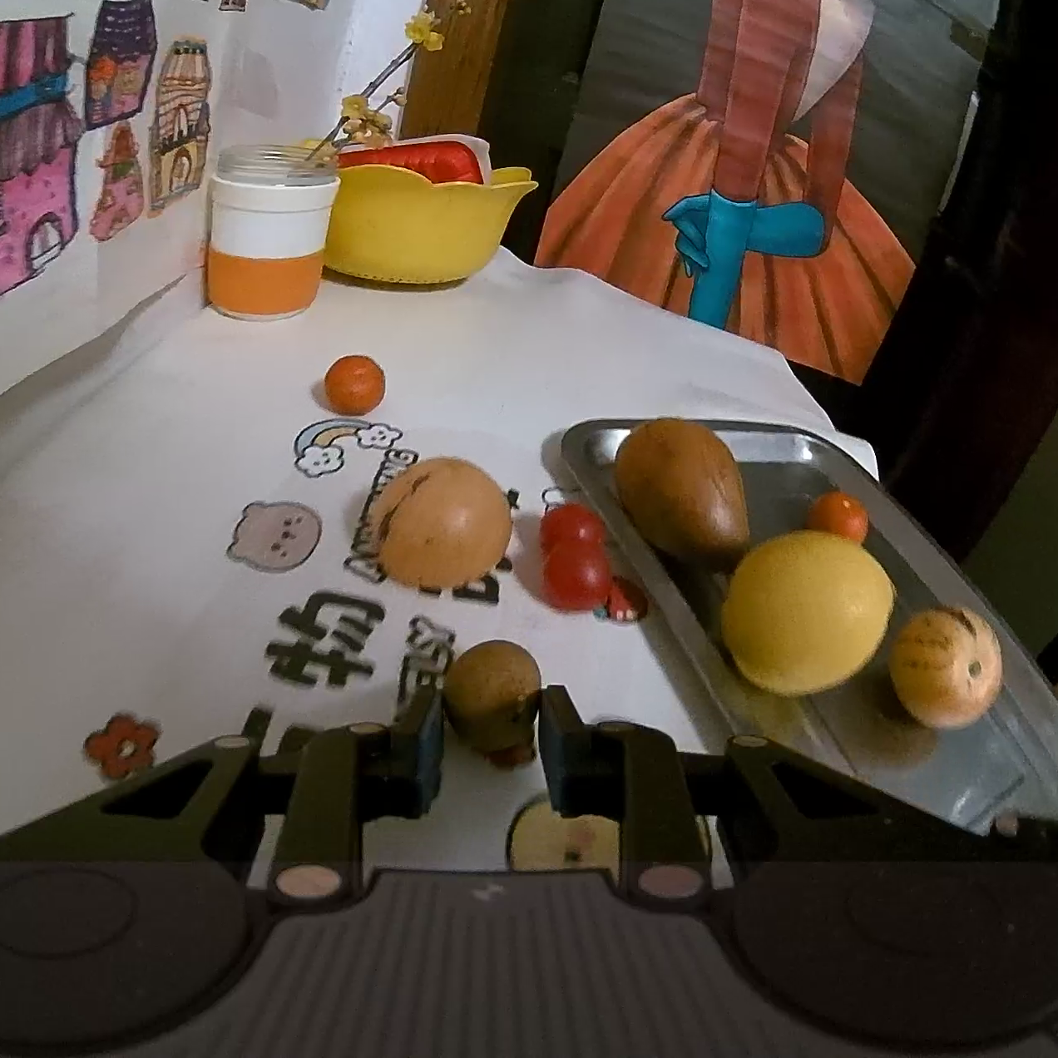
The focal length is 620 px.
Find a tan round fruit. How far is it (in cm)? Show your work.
Location: (443, 521)
Edge pixels: (377, 564), (500, 488)
Size in pixels = sqrt((500 - 377)**2 + (564 - 488)**2) = 145 px
Physical size ~ 4.9 cm
Distance from the camera = focal length * physical size / size in pixels = 620 * 4.9 / 145 = 21.0 cm
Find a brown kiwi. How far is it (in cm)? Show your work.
Location: (491, 684)
Edge pixels: (483, 755), (498, 641)
Size in pixels = sqrt((498 - 483)**2 + (755 - 641)**2) = 115 px
Physical size ~ 3.0 cm
Distance from the camera = focal length * physical size / size in pixels = 620 * 3.0 / 115 = 16.2 cm
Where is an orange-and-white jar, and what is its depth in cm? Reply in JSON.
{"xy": [273, 234], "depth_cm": 32.3}
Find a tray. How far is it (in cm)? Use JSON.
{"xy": [801, 467], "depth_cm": 34.4}
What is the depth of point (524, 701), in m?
0.149
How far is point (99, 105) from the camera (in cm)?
16.7
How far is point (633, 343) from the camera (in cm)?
46.8
